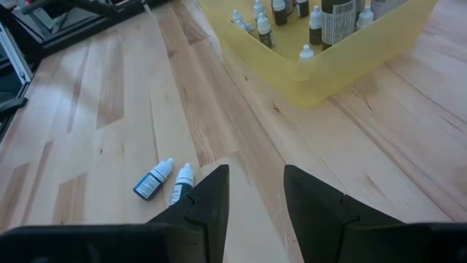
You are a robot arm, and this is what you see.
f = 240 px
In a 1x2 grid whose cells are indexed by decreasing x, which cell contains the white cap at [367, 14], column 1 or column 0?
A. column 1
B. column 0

B. column 0

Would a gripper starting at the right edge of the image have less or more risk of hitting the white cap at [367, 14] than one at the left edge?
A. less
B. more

B. more

